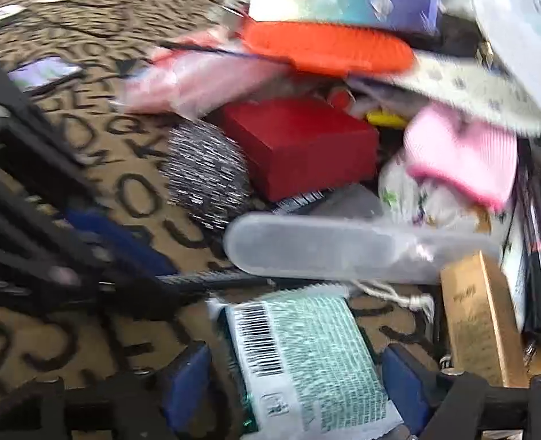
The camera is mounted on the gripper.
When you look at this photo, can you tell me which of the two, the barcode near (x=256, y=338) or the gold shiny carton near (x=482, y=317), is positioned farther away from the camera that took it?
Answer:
The gold shiny carton.
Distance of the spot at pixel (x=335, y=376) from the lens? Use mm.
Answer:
About 126 mm.
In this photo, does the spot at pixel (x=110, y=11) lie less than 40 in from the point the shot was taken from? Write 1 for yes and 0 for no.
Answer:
1
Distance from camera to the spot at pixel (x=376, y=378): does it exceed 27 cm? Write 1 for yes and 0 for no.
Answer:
0
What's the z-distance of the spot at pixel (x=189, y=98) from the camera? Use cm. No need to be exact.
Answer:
About 24 cm.
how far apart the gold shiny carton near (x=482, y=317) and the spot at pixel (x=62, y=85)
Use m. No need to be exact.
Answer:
About 0.35 m.
